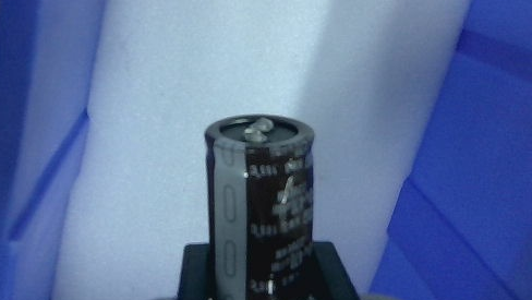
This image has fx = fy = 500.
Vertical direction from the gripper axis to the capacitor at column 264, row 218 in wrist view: Up.
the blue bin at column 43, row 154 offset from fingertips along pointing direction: 3.6 centimetres.
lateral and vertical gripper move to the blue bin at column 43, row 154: Left 8.0 centimetres and up 3.0 centimetres.
